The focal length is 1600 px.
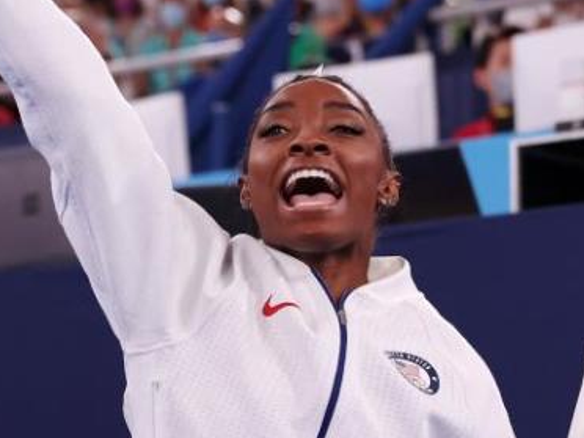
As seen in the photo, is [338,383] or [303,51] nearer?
[338,383]

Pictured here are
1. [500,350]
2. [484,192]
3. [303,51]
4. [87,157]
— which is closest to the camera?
[87,157]

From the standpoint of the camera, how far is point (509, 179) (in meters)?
5.12

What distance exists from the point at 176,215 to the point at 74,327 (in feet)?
7.90

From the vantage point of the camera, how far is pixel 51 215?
5.07 meters

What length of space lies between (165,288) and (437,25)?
584 centimetres

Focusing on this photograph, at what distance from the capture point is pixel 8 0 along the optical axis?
2.08m

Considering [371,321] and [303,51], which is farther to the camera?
[303,51]

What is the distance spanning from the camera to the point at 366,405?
216cm

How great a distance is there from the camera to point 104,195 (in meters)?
2.14

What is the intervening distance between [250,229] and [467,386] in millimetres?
1427

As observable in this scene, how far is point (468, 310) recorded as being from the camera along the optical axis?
4108 millimetres

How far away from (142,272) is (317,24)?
624cm

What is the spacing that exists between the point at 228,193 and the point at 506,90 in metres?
2.73

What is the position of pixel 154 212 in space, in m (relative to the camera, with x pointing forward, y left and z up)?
(2.17, 0.18, 0.01)

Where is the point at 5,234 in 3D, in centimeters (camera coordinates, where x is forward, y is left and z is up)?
(519, 91, -5)

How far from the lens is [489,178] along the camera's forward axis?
16.9ft

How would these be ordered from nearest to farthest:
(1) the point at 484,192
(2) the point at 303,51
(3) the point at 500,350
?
(3) the point at 500,350, (1) the point at 484,192, (2) the point at 303,51

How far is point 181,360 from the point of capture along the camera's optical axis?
2189 mm

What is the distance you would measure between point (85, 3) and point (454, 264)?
5.97 metres

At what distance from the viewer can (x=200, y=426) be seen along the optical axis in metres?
2.15

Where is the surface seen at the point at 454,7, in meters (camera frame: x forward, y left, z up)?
(7.45, -0.75, 0.98)

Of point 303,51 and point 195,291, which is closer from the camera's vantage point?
point 195,291
